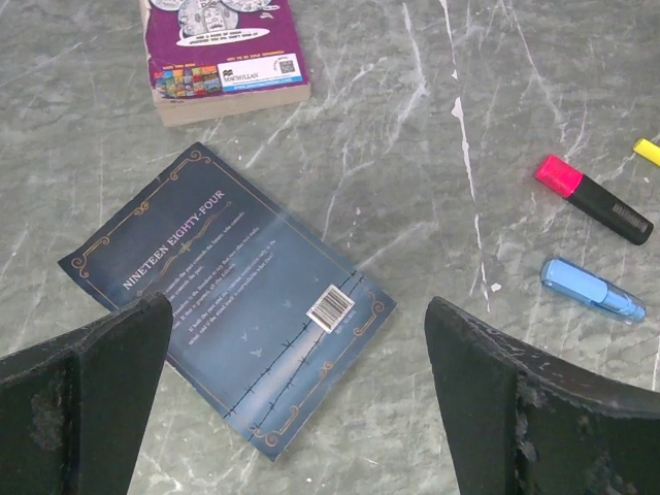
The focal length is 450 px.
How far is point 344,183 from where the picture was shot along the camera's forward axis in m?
0.382

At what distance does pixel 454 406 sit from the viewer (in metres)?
0.120

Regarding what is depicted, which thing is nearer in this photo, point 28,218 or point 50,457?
point 50,457

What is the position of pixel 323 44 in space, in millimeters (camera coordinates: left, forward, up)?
(7, 415, 189)

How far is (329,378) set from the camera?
32.1cm

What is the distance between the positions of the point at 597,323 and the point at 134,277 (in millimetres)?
367

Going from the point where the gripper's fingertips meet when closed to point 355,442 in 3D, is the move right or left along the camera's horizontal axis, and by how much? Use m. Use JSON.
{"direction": "right", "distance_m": 0.030}

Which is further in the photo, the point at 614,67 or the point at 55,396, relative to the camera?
the point at 614,67

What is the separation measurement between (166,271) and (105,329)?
23.5cm

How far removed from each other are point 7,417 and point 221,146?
336 mm

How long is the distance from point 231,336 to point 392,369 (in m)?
0.125

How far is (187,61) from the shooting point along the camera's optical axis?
0.366 metres

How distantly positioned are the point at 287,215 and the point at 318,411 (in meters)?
0.153

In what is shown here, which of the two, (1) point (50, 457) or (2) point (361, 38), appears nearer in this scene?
(1) point (50, 457)

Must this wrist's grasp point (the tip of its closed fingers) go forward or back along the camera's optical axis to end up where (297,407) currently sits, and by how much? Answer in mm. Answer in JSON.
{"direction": "forward", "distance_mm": 162}

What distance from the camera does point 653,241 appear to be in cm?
39.0

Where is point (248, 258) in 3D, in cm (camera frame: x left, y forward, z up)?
(6.3, 34.0, -0.8)

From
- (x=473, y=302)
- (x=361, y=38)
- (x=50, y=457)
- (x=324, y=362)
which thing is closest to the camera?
(x=50, y=457)

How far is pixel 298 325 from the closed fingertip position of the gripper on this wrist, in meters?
0.185

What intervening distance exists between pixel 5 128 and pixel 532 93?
47.2 centimetres

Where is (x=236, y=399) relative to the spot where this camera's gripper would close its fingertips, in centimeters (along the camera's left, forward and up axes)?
(5.3, 15.7, -8.7)

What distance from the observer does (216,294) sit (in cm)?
32.9

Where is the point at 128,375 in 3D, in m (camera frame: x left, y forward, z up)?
(0.052, 0.113, -0.033)

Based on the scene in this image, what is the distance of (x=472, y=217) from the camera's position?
38.2 centimetres

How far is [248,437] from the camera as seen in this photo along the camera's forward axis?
292mm

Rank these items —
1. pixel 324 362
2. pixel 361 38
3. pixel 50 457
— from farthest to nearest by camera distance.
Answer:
pixel 361 38 > pixel 324 362 > pixel 50 457

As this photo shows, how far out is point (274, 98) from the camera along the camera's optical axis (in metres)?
0.385
